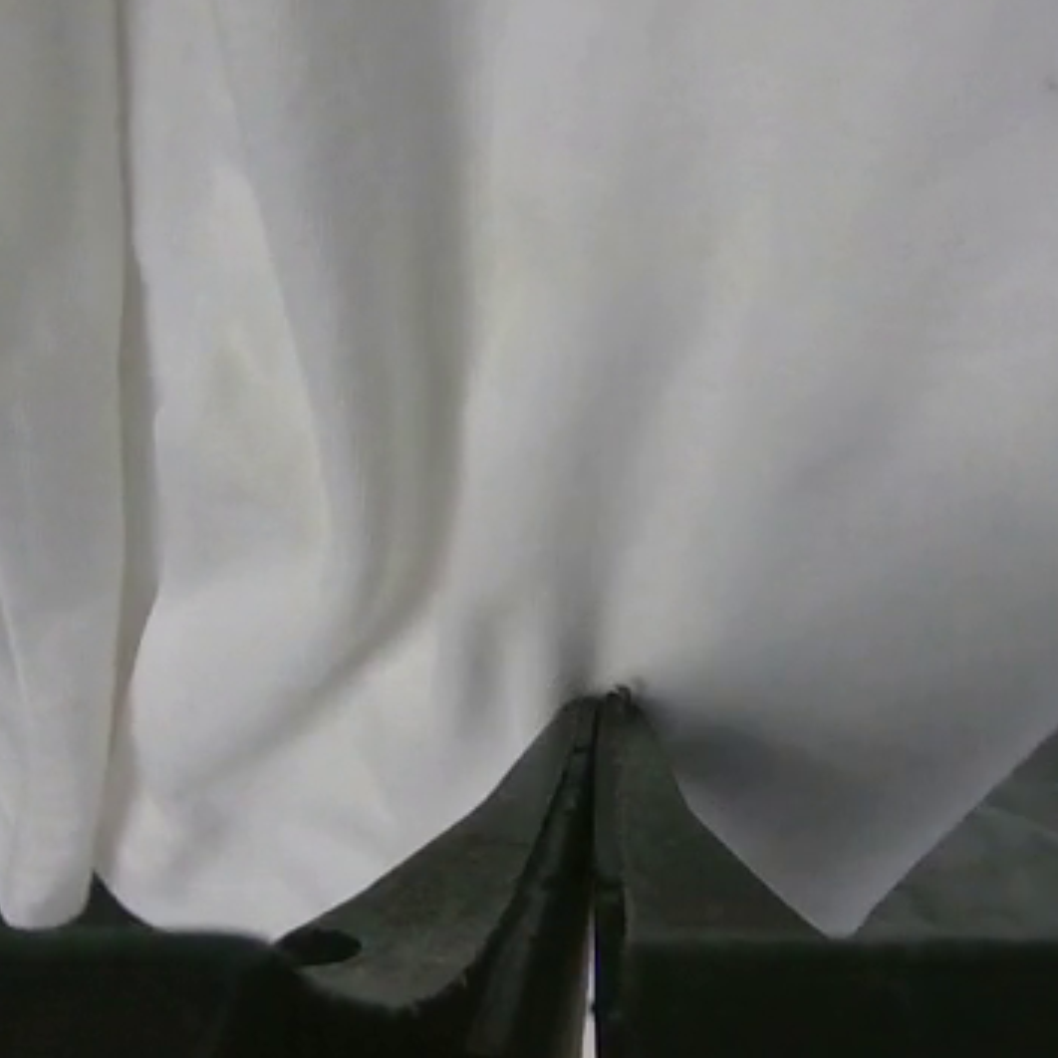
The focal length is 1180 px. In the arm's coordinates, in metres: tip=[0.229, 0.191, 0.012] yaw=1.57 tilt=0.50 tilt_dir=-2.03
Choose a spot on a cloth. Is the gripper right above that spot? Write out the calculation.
Cloth: at (270, 336)
Spot straight below the gripper: (609, 720)
Offset right in the picture: about -0.045 m
Offset up in the picture: about 0.044 m
Picture right, in the arm's axes = (cos(yaw), sin(yaw)) = (cos(1.57), sin(1.57)) = (0.001, 1.000)
Picture up, in the arm's axes = (-sin(yaw), cos(yaw)) = (-1.000, 0.001)
Move = offset right * picture right + offset up * picture up = -0.045 * (0.001, 1.000) + 0.044 * (-1.000, 0.001) = (-0.044, -0.045) m
Target = tip + move = (0.229, 0.191) + (-0.044, -0.045) = (0.185, 0.146) m
Length of the move = sqrt((-0.044)^2 + (-0.045)^2) = 0.063 m
Lined up (within 0.02 m)? 0.063 >= 0.02, so no
